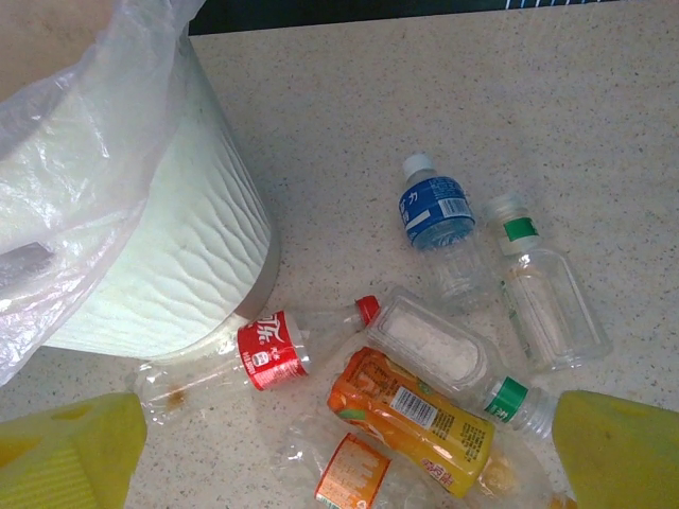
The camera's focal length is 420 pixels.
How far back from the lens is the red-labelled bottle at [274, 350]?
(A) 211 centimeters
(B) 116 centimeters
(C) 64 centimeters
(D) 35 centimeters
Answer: (D)
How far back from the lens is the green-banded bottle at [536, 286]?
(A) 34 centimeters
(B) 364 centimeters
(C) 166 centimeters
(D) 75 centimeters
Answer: (A)
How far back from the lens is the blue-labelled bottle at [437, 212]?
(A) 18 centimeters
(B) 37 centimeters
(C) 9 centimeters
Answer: (B)
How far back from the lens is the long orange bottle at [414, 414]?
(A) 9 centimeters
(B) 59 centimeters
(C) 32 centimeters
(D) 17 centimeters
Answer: (C)
